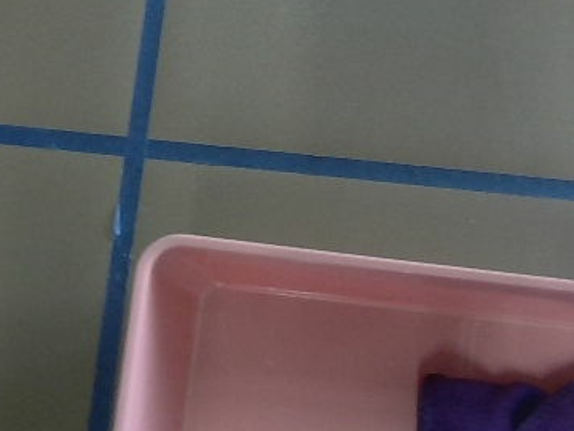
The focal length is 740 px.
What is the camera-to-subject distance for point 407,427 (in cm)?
35.2

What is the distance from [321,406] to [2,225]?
0.588ft

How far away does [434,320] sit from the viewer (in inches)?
14.12

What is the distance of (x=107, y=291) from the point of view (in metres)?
0.363

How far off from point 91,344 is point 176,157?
100mm

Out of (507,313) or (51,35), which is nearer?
(507,313)

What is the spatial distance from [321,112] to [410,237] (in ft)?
0.256

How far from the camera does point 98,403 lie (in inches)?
13.97

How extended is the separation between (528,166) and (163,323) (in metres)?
0.201

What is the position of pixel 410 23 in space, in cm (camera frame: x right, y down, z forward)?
(6.5, -10.1, 38.4)

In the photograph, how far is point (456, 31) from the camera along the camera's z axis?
0.383 meters

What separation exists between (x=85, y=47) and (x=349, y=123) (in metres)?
0.142

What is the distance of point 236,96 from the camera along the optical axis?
0.378 m

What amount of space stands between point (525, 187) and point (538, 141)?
2.5 centimetres

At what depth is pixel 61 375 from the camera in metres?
0.357

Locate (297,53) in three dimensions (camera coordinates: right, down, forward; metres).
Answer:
(0.005, -0.084, 0.382)

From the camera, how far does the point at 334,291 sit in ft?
1.160

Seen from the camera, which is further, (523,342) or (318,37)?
(318,37)

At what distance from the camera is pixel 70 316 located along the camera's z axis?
0.361 meters

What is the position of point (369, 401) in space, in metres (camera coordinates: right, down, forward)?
(0.039, 0.089, 0.353)

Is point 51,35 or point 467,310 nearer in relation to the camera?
point 467,310
